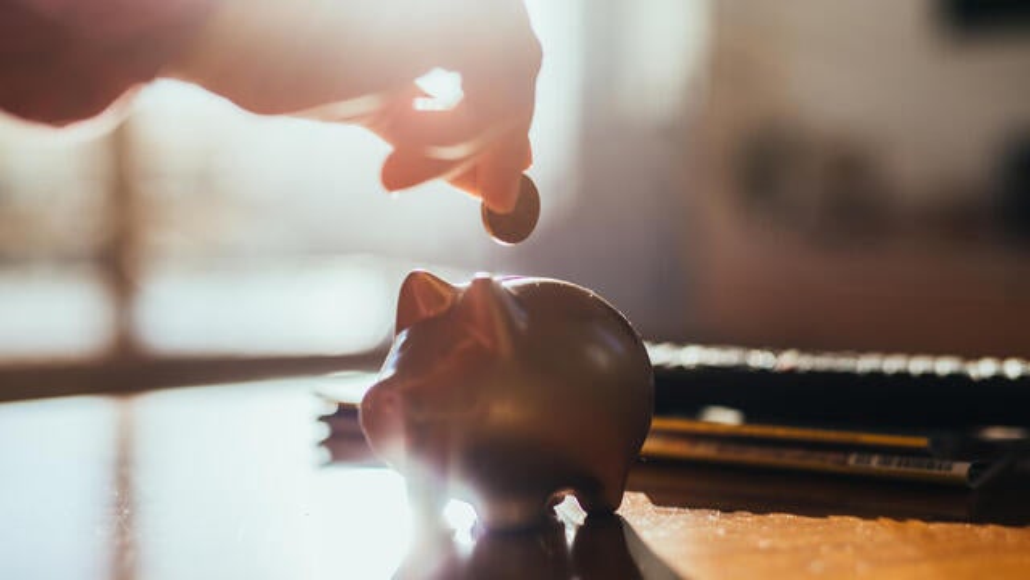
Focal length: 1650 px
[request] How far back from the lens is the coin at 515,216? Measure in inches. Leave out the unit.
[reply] 21.9
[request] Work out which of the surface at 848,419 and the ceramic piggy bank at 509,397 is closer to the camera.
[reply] ceramic piggy bank at 509,397
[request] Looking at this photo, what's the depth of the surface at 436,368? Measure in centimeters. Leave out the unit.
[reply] 51.3
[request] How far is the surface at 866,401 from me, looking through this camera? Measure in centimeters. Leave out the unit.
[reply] 66.6
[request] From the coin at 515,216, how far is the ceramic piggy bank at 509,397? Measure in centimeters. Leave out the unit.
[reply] 7.7
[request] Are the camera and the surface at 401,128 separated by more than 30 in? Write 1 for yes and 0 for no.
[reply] 0
